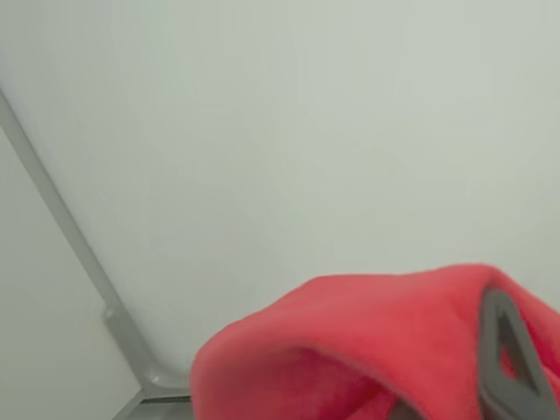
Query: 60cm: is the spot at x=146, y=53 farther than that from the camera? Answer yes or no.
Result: Yes
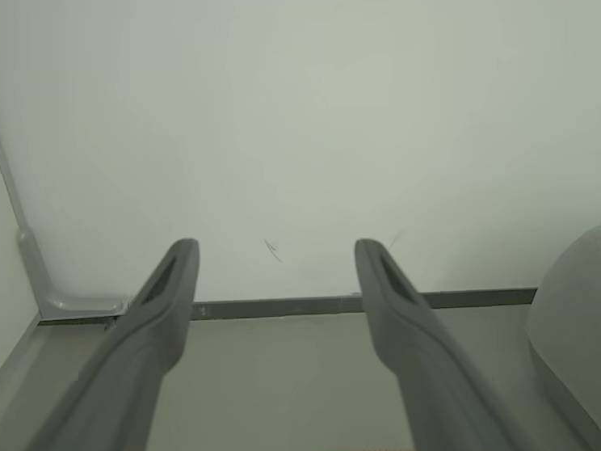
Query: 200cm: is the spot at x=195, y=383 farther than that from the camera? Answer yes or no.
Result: No
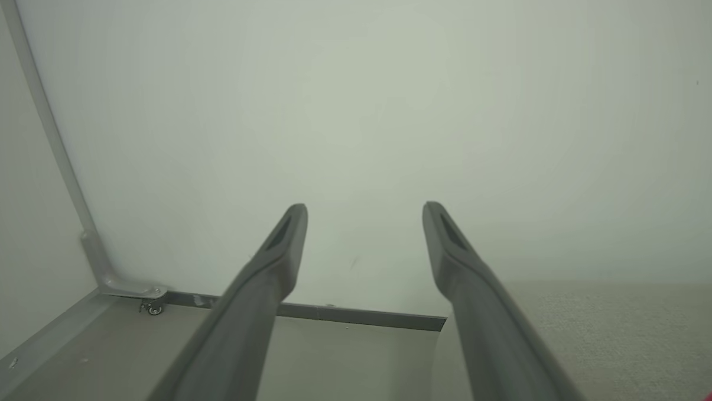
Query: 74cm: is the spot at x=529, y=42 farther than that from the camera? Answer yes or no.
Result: No
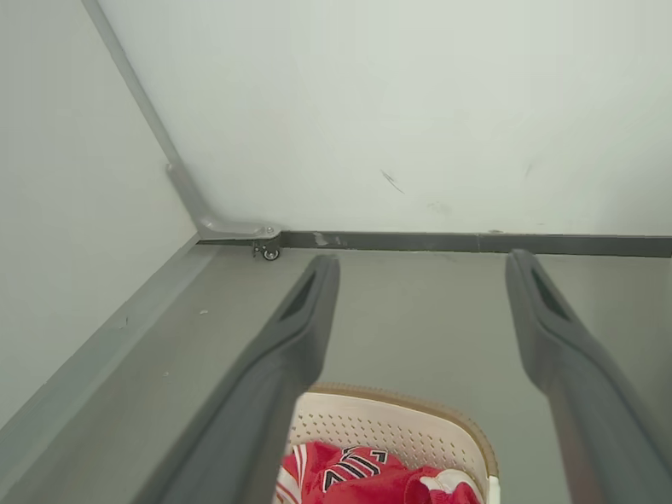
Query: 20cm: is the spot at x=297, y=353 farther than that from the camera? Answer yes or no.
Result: No
